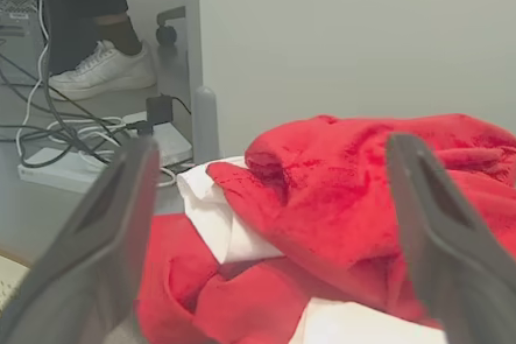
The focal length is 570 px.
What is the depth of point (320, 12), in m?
0.843
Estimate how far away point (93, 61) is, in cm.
154.0
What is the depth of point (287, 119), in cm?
93.8
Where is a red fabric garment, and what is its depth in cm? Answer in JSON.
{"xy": [310, 191], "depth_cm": 28.8}
